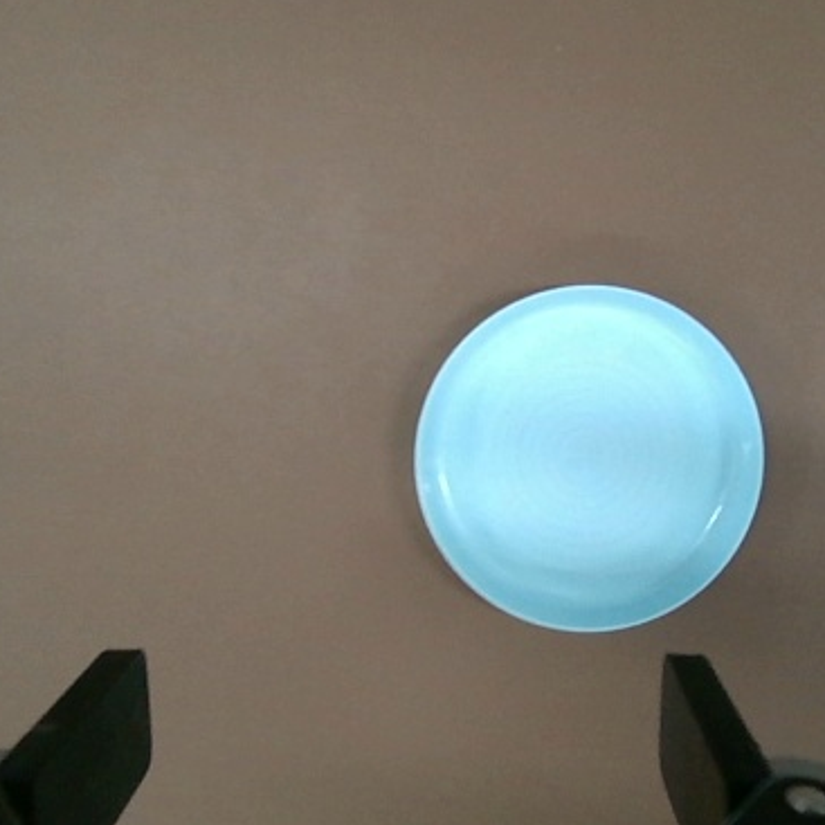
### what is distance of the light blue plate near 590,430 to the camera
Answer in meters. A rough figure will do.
0.48 meters

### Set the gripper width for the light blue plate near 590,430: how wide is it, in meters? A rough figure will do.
0.19 meters

